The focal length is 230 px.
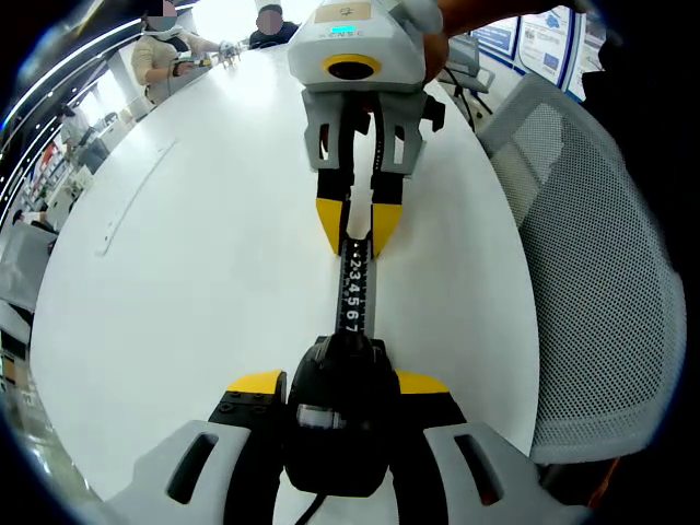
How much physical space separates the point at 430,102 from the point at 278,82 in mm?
533

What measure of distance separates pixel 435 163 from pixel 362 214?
128 millimetres

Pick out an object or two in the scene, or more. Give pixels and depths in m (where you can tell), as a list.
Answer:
- grey mesh chair (591,273)
- black tape measure case (337,421): 0.071 m

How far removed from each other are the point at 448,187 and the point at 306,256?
173mm

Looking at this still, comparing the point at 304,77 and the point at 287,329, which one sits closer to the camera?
the point at 304,77

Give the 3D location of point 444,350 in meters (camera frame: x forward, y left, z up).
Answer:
(0.159, -0.076, -0.063)

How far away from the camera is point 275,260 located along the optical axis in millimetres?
200

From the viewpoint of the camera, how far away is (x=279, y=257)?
201mm

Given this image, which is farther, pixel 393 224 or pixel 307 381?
pixel 393 224

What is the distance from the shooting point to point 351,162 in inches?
6.27

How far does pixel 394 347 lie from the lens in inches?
6.45

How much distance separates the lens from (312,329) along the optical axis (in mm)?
172

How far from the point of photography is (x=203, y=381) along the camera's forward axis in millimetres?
153

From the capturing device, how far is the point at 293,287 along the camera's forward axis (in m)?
0.188

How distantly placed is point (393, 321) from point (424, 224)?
0.322 ft

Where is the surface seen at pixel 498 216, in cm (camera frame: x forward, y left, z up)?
(21.2, -16.9, 5.9)

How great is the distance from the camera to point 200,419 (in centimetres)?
13.7
